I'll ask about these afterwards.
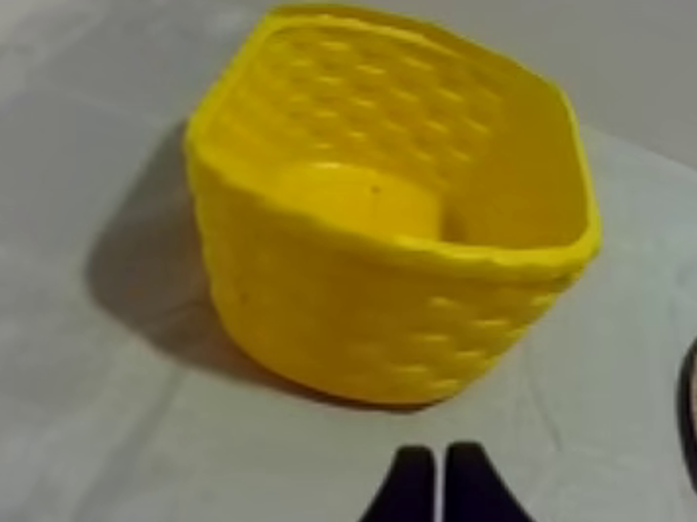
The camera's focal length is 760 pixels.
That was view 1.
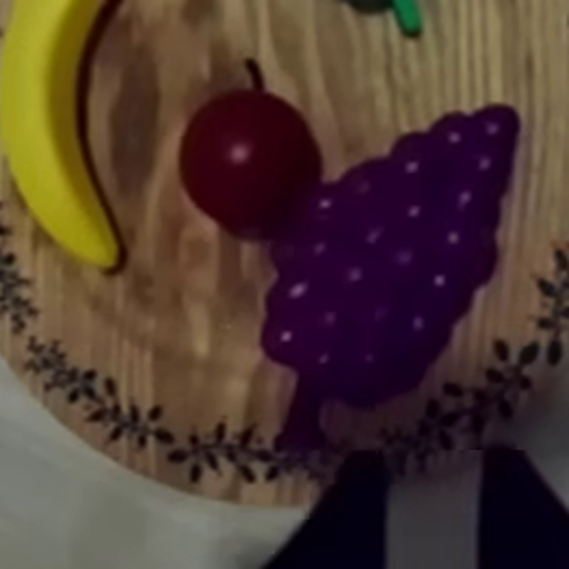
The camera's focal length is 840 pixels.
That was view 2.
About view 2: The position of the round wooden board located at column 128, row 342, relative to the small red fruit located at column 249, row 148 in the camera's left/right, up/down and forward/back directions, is 6.6 cm left, 7.4 cm down and 6.0 cm forward.
